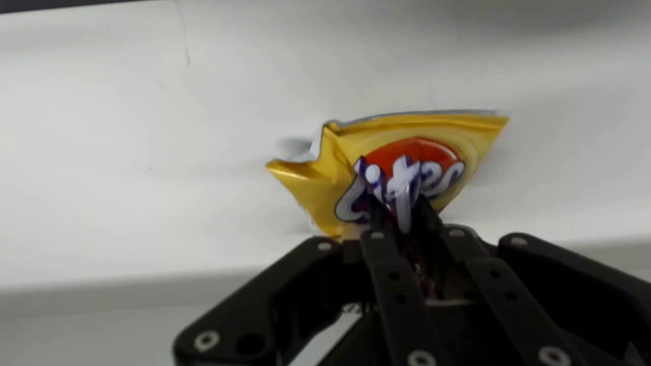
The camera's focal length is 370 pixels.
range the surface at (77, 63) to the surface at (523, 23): 17.5cm.
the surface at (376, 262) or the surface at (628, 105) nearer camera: The surface at (376, 262).
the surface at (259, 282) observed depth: 10.1cm.
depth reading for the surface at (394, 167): 15.0cm.
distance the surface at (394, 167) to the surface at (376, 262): 5.6cm.
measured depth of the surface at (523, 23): 14.1cm.
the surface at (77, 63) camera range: 14.8cm.
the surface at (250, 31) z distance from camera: 13.9cm.
